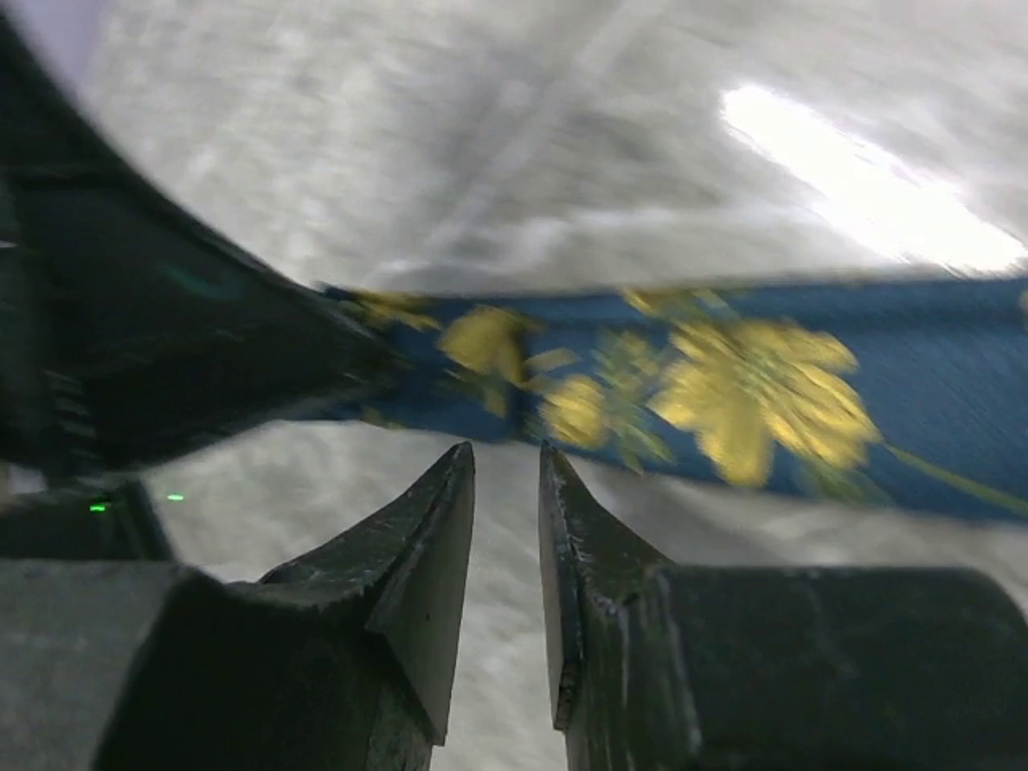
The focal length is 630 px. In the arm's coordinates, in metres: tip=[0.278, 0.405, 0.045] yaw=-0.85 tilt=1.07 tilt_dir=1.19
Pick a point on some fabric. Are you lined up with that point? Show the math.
Fabric: at (855, 392)
Spot straight below the gripper: (580, 451)
Offset right in the picture ≈ 0.070 m
Offset up in the picture ≈ 0.016 m
Picture right, in the arm's axes = (cos(yaw), sin(yaw)) = (cos(-0.85), sin(-0.85)) = (0.660, -0.751)
Picture up, in the arm's axes = (-sin(yaw), cos(yaw)) = (0.751, 0.660)
Move = offset right × picture right + offset up × picture up = 0.070 × (0.660, -0.751) + 0.016 × (0.751, 0.660) = (0.058, -0.042) m
New position = tip + move = (0.278, 0.405) + (0.058, -0.042) = (0.336, 0.363) m
Distance to move = √(0.058² + (-0.042)²) = 0.072 m
Lined up (within 0.02 m)? 0.072 ≥ 0.02, so no
